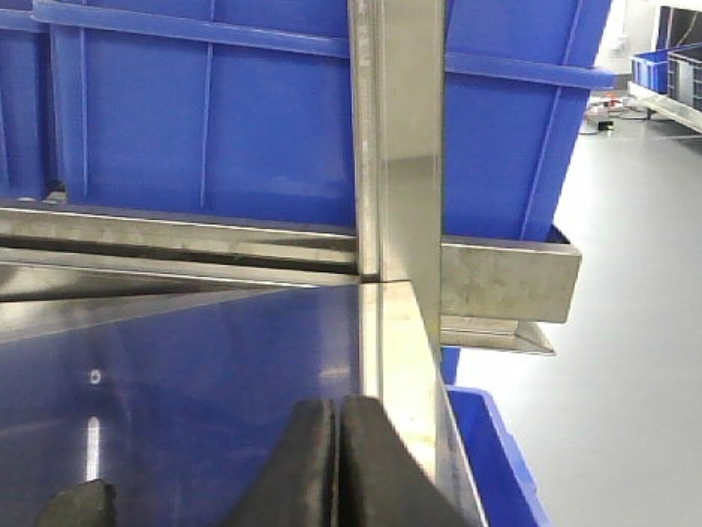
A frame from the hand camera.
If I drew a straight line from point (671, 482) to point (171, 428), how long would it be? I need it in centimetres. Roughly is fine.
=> 142 cm
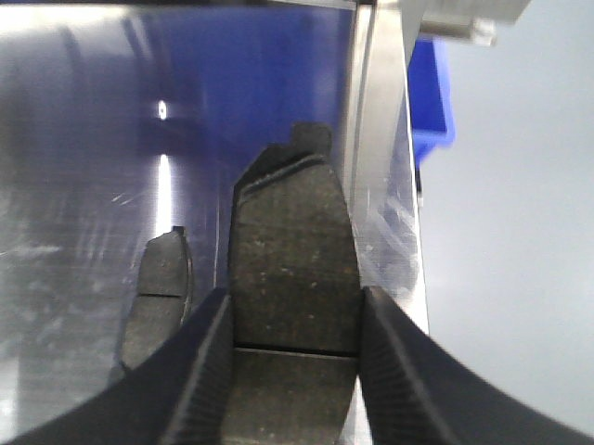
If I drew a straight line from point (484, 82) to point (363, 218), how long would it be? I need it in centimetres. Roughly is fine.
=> 125 cm
